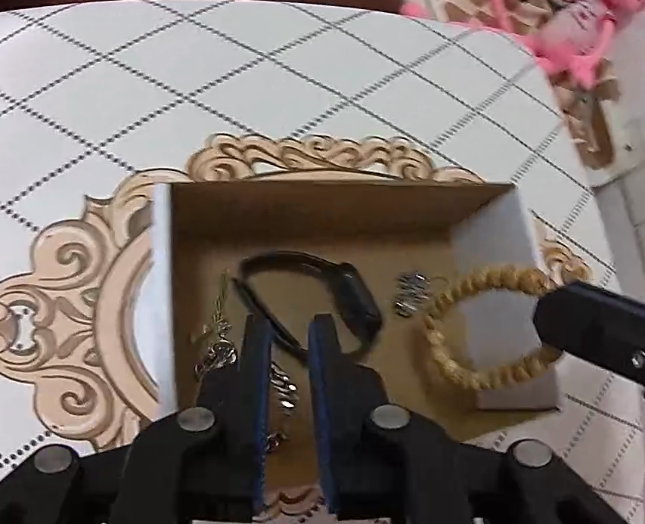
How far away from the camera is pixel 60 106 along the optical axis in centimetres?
23.4

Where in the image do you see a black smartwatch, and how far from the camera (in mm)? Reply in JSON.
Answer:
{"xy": [324, 291], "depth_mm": 255}

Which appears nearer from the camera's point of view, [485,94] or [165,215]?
[165,215]

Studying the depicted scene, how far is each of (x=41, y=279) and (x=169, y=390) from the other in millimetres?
113

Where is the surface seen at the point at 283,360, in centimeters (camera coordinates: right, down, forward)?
(-1.9, 5.1, 23.8)

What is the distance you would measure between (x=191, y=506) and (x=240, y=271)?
17.1 cm

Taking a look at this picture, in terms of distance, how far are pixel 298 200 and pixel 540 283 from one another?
0.361 feet

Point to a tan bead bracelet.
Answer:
(482,329)

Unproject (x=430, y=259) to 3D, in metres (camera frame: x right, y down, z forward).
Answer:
(0.066, -0.001, 0.280)

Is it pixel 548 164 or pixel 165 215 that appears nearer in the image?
pixel 165 215

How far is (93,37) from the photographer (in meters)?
0.251

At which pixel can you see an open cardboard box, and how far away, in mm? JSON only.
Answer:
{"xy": [324, 215], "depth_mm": 229}

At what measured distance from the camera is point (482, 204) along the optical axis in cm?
24.8

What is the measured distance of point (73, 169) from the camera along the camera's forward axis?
229mm

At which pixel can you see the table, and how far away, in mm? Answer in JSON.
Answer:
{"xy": [127, 87], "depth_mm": 251}

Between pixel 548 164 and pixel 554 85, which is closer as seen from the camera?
pixel 548 164

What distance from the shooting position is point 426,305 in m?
0.271

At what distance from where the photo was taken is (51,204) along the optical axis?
220 mm

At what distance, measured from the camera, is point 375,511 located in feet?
0.243

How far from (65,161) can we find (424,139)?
232mm

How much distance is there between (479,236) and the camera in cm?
26.0
